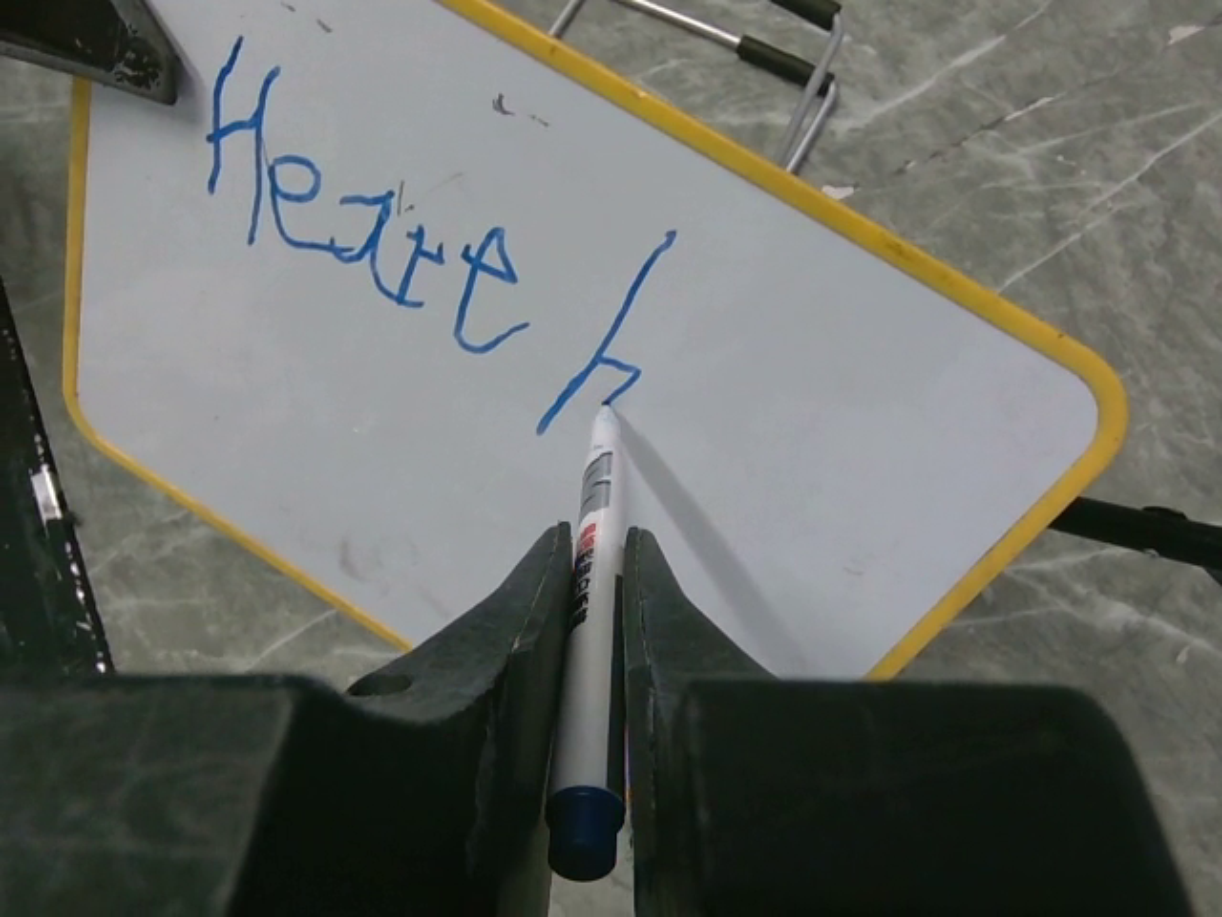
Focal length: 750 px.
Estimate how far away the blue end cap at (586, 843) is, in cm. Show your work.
Real span: about 1.0 cm
Edge pixels: (586, 788), (586, 879)
Span in pixels = 879 - 788 = 91 px
Depth = focal length * real span / span in pixels = 750 * 1.0 / 91 = 8.2 cm
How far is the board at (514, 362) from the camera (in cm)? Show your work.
Real span: about 30.1 cm
Edge pixels: (77, 108), (950, 616)
Span in pixels = sqrt((950 - 77)^2 + (616 - 108)^2) = 1010 px
Depth = focal length * real span / span in pixels = 750 * 30.1 / 1010 = 22.4 cm
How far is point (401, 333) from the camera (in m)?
0.227
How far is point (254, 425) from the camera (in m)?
0.261
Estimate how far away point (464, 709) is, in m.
0.064
